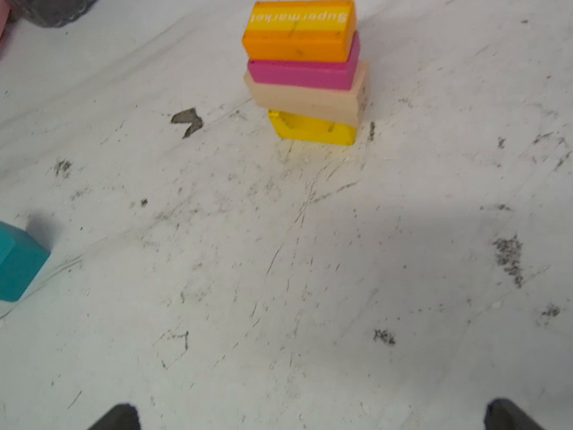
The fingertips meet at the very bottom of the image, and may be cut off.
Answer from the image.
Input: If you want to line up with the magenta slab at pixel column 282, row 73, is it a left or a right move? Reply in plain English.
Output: To center on the magenta slab at pixel column 282, row 73, the arm must translate left.
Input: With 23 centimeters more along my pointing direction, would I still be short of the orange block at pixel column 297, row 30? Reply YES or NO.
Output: NO
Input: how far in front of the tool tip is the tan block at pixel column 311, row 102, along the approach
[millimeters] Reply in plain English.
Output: Measured along the approach axis, the fingertips are short of the tan block at pixel column 311, row 102 by 165 millimeters.
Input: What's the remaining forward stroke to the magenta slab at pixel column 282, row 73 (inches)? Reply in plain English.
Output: The axial distance from the jaws to the magenta slab at pixel column 282, row 73 is 6.2 inches.
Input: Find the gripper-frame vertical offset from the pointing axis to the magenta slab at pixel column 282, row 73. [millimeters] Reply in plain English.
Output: The TCP, moving up or down in gripper coordinates to center on the magenta slab at pixel column 282, row 73, needs to go 61 millimeters up.
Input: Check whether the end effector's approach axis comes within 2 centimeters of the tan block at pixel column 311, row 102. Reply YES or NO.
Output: NO
